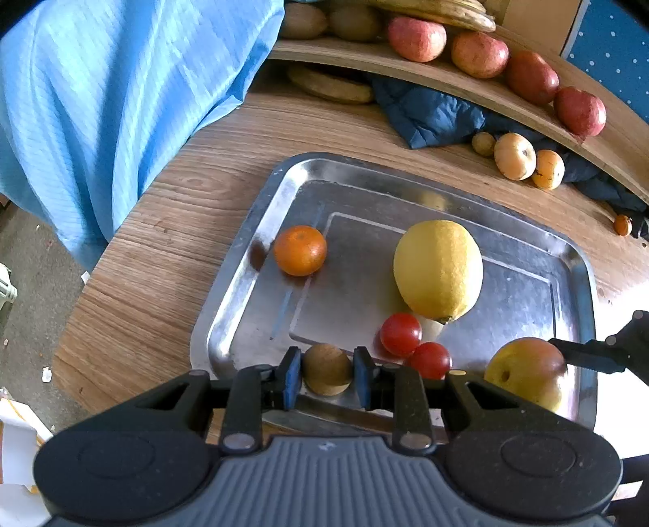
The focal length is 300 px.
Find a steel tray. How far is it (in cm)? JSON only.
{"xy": [405, 178], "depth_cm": 22.5}
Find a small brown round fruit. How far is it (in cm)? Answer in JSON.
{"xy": [326, 369], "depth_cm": 13.4}
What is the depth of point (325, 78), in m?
0.282
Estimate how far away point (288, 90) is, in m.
0.313
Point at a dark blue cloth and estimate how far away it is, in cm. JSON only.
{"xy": [429, 118], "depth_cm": 25.8}
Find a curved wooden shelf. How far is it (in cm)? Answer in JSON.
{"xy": [446, 77], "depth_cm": 24.0}
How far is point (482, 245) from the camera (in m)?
0.218
